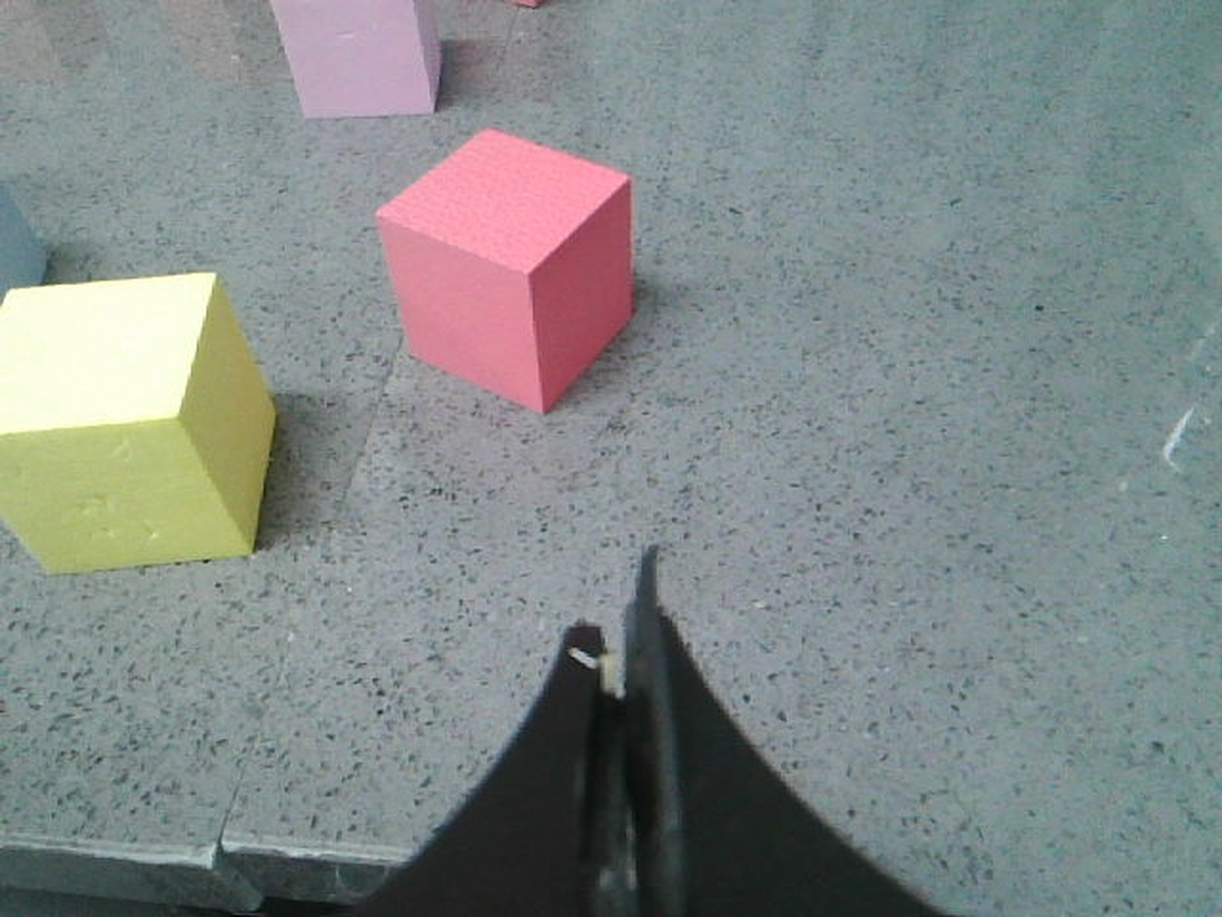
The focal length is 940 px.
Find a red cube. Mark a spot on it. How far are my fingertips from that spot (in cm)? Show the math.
Where the fingertips would meet: pixel (628, 694), depth ≈ 11.7 cm
Red cube: pixel (506, 243), depth ≈ 28.9 cm
Ahead = object depth - fingertip depth = 28.9 - 11.7 = 17.2 cm
Right of the fingertips ≈ -3.3 cm
Down from the fingertips ≈ -9.1 cm
Distance = √(ahead² + right² + down²) = √(17.2² + (-3.3)² + (-9.1)²) = 19.7 cm
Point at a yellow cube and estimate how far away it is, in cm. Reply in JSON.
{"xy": [138, 415], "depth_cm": 24.2}
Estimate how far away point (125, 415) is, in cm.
24.2
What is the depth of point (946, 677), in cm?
25.6
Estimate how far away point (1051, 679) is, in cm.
25.5
